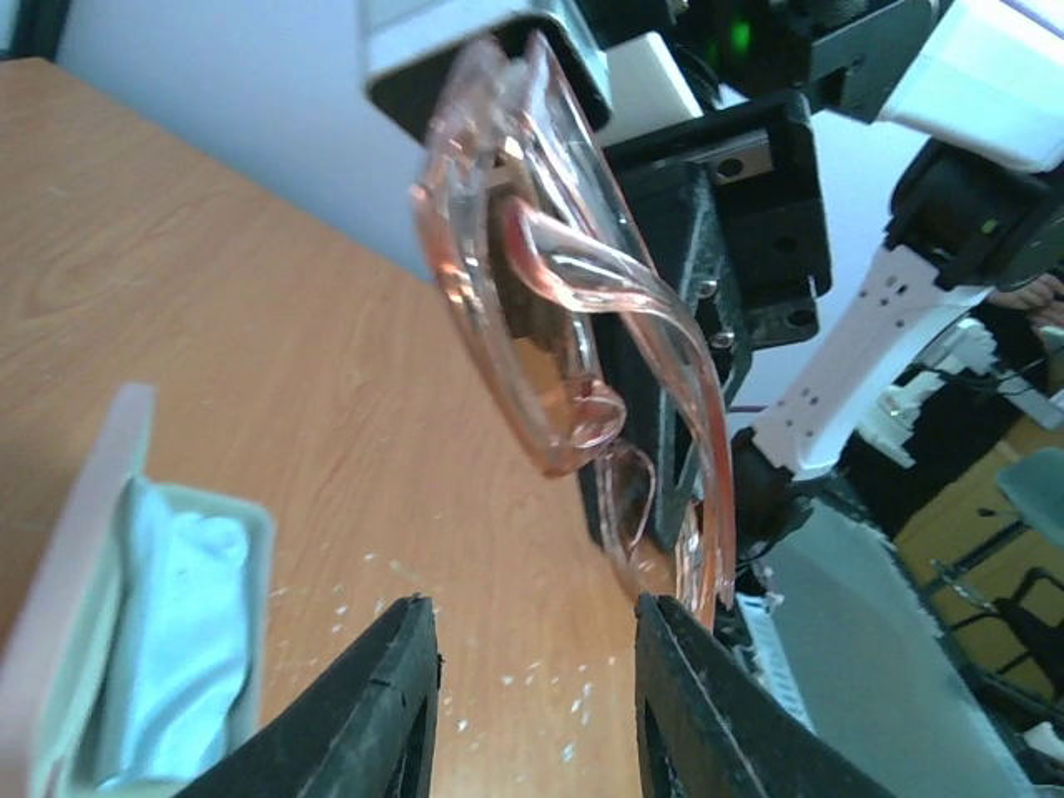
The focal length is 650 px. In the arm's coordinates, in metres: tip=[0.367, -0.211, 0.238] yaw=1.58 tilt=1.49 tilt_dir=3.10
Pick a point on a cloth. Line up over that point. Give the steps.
Cloth: pixel (178, 664)
Where the gripper would land: below the picture
Offset right in the picture ≈ -0.044 m
Offset up in the picture ≈ 0.114 m
Picture right, in the arm's axes = (cos(yaw), sin(yaw)) = (cos(1.58), sin(1.58)) = (-0.009, 1.000)
Picture up, in the arm's axes = (-sin(yaw), cos(yaw)) = (-1.000, -0.009)
Move = offset right · picture right + offset up · picture up = -0.044 · (-0.009, 1.000) + 0.114 · (-1.000, -0.009) = (-0.114, -0.045) m
New position = tip + move = (0.367, -0.211) + (-0.114, -0.045) = (0.253, -0.256) m
Distance to move = √((-0.114)² + (-0.045)²) = 0.123 m
Lined up already (within 0.02 m)? 0.123 ≥ 0.02, so no
